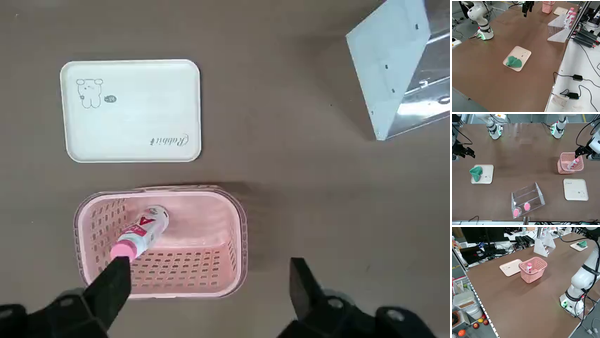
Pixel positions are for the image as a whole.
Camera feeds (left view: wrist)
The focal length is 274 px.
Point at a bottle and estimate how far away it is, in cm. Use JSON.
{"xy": [139, 233], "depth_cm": 48.4}
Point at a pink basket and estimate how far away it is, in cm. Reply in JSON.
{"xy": [235, 232], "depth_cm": 47.8}
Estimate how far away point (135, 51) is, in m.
0.59
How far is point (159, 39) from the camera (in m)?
0.59
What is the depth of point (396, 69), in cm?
45.7
